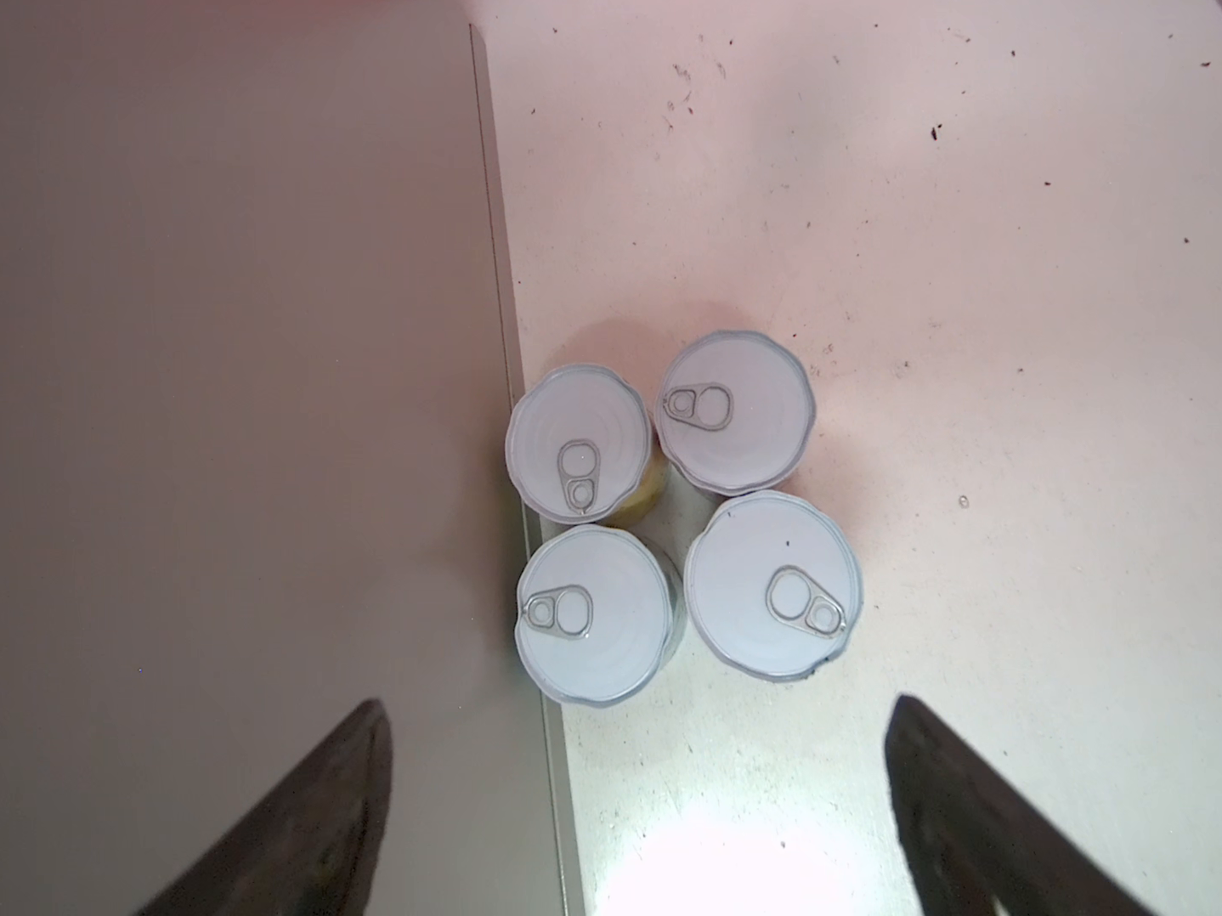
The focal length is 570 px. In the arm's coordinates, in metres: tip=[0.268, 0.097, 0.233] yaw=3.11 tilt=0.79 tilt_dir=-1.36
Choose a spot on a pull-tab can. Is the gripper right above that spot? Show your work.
Pull-tab can: at (596, 595)
Going straight down, the gripper lands at: (710, 641)
Gap right in the image ≈ -0.051 m
Gap up in the image ≈ 0.017 m
Image right, in the arm's axes = (cos(yaw), sin(yaw)) = (cos(3.11), sin(3.11)) = (-1.000, 0.032)
Image up, in the arm's axes = (-sin(yaw), cos(yaw)) = (-0.032, -1.000)
Move = gap right × image right + gap up × image up = -0.051 × (-1.000, 0.032) + 0.017 × (-0.032, -1.000) = (0.050, -0.019) m
Target = tip + move = (0.268, 0.097) + (0.050, -0.019) = (0.318, 0.078) m
Length of the move = √(0.050² + (-0.019)²) = 0.053 m
Lined up (within 0.02 m)? 0.053 ≥ 0.02, so no
